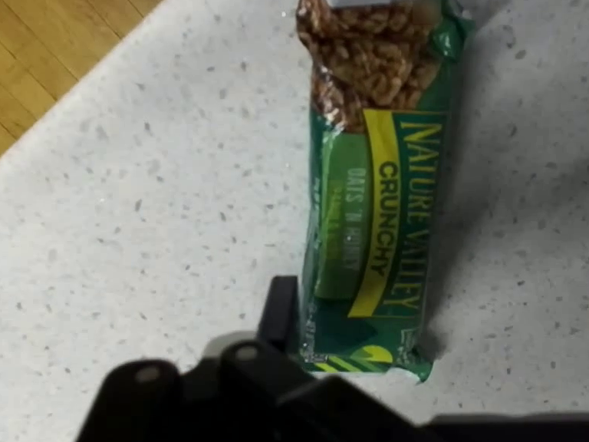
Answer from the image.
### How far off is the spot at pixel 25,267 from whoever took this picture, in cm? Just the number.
21.0

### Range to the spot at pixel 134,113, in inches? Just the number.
7.3

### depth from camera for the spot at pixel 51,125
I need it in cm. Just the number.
19.0

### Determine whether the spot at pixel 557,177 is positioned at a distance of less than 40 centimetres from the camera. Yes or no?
Yes.

